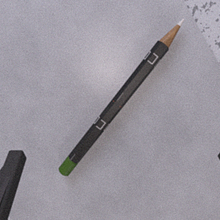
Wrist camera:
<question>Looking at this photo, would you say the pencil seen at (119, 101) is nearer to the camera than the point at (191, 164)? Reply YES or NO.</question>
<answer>YES</answer>
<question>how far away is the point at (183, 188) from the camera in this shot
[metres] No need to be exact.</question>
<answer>0.17 metres</answer>
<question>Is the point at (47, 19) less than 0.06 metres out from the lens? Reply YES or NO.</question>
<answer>NO</answer>
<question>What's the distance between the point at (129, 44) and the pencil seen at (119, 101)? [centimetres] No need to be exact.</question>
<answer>4 centimetres</answer>
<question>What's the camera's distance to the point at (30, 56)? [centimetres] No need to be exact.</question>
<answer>15 centimetres</answer>
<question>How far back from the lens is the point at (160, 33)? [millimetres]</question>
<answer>145 millimetres</answer>
